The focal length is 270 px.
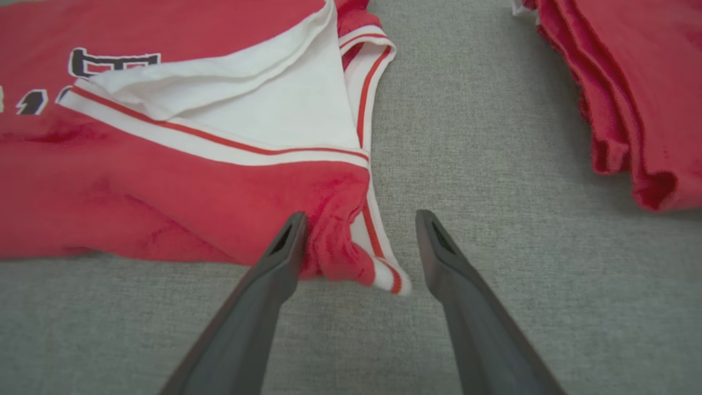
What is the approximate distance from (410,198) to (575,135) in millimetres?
103

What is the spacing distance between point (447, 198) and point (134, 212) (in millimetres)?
147

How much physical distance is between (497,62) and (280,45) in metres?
0.134

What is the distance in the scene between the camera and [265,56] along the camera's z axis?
154 mm

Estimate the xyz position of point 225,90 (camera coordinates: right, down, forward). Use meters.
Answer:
(-0.066, -0.056, 0.145)

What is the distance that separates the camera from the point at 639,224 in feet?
0.419

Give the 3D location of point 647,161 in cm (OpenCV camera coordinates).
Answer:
(12.4, -1.4, 10.6)

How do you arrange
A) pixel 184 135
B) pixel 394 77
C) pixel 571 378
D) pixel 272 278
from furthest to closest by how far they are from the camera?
pixel 394 77
pixel 184 135
pixel 571 378
pixel 272 278

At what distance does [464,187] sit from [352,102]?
74 millimetres

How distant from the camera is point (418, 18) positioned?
18.8 centimetres

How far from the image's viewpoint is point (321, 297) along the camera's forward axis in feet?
0.381

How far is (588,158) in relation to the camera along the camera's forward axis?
140mm

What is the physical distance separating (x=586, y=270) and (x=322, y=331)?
4.80 inches

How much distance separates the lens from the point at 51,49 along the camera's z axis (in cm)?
17.5

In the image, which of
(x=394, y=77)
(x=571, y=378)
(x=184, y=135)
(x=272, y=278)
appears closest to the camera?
(x=272, y=278)

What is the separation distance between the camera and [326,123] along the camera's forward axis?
138 millimetres

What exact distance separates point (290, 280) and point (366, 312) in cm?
4.6

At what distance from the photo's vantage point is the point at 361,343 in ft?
0.361

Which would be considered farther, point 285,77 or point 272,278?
point 285,77

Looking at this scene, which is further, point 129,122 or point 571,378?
point 129,122

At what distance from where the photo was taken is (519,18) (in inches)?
7.40

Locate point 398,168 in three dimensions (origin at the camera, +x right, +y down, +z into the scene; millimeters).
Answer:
(26, -14, 138)

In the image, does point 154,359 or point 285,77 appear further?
point 285,77
